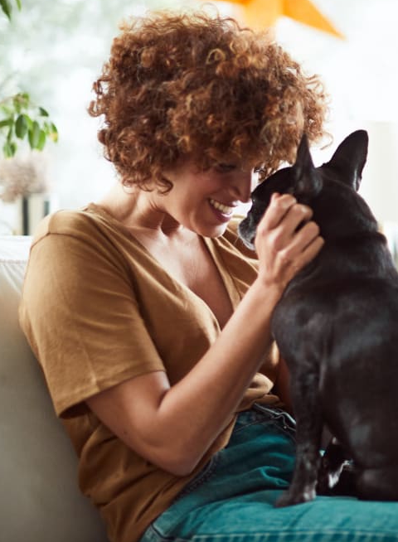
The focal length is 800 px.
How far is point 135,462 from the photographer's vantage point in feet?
4.07

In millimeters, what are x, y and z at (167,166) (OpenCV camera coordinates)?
(-53, -173, 1330)

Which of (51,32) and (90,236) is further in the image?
(51,32)

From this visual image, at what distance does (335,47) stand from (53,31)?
45.6 inches

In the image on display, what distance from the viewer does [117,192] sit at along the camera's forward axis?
4.76 feet

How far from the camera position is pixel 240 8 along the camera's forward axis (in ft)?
9.29

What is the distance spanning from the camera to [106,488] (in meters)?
1.25

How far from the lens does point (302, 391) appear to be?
41.9 inches

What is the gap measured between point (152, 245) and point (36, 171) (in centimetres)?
124

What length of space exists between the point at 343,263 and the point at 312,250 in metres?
0.05

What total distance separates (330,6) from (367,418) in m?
2.68

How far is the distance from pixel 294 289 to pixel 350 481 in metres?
0.30

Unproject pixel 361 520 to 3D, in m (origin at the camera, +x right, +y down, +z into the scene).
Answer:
(0.21, 0.32, 1.03)

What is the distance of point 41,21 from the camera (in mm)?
2992

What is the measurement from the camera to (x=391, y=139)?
9.41 ft

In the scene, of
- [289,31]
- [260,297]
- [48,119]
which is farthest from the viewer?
[289,31]

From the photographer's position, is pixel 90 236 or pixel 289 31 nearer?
pixel 90 236

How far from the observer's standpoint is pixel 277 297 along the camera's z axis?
3.76ft

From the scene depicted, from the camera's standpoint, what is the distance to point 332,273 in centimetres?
111

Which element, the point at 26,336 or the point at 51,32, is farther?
the point at 51,32

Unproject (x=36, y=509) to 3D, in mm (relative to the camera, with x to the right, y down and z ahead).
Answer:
(-267, 392, 1313)

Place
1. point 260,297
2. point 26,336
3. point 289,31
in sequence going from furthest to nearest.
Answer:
point 289,31 > point 26,336 > point 260,297

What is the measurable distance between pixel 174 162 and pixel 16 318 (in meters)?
0.39
